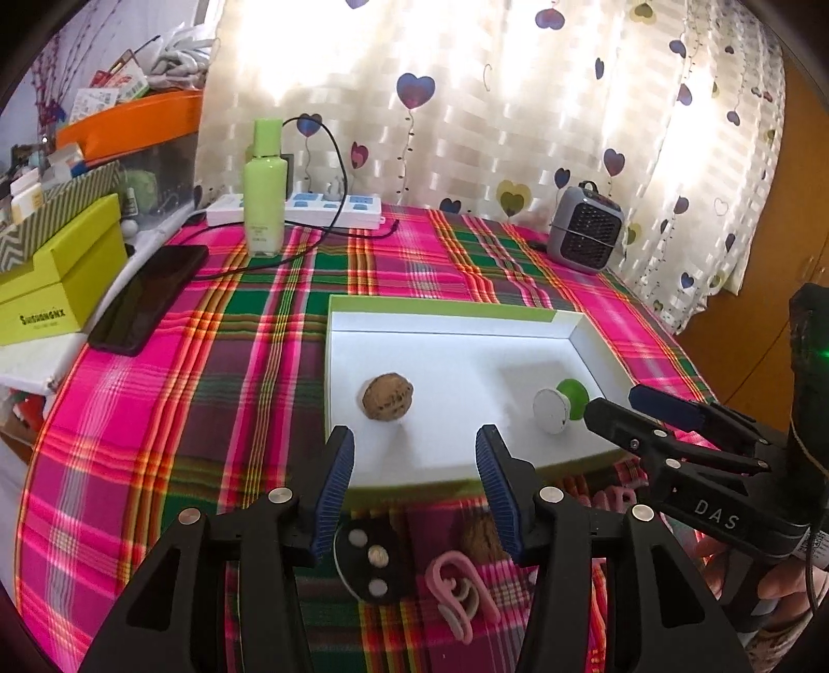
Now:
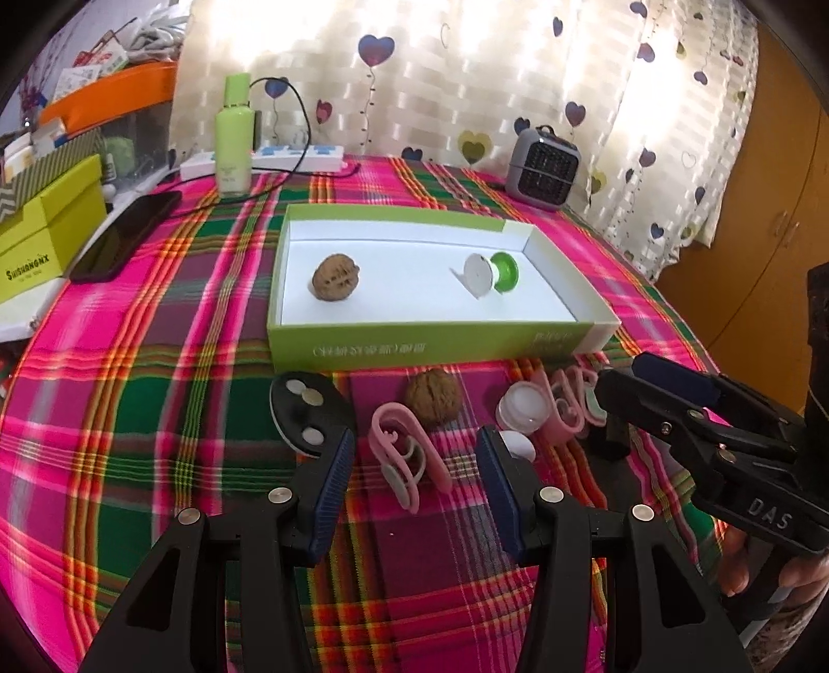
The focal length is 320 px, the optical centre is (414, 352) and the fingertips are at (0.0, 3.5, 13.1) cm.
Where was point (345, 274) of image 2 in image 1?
[400, 399]
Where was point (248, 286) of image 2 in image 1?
[290, 392]
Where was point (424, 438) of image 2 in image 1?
[477, 580]
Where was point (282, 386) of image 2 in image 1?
[344, 539]
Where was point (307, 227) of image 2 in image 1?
[351, 319]
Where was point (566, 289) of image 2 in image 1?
[607, 380]
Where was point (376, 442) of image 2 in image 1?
[436, 588]
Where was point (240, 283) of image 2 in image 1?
[280, 388]
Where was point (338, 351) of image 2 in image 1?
[399, 499]
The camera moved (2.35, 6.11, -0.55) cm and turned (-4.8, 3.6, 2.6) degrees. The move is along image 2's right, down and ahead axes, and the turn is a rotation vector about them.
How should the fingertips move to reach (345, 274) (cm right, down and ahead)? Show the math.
Match in image 1: (400, 399)
Lens distortion: small
Corrected for the turn = (400, 399) rotated by (4.8, -3.6, -2.6) degrees = (382, 373)
Disparity in y = 373 − 274 = 99 px
Pixels from centre = 373 − 352 = 21 px
Depth = (focal length × move down − pixels from centre × move ahead) ÷ disparity = (320 × 6.11 − 21 × (-0.55)) ÷ 99 = (1955.2 − (-11.55)) ÷ 99 = 1966.75 ÷ 99 = 19.9 cm
Right of the camera ≈ -4.4 cm
Down from the camera ≈ -5.0 cm
From the fingertips = (right, down, depth) − fingertips = (-4.4, -5.0, 19.9) − (0.0, 3.5, 13.1) = (-4.4, -8.5, 6.8) cm
Between the fingers? no
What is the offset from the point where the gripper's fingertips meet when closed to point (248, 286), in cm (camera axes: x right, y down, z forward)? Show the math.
Match in image 1: (290, 392)
Lens distortion: too large to triangulate
Estimated depth ≈ 20.2 cm
Right of the camera ≈ -11.8 cm
Down from the camera ≈ -4.7 cm
From the fingertips = (right, down, depth) − fingertips = (-11.8, -4.7, 20.2) − (0.0, 3.5, 13.1) = (-11.8, -8.2, 7.1) cm
Between the fingers? no
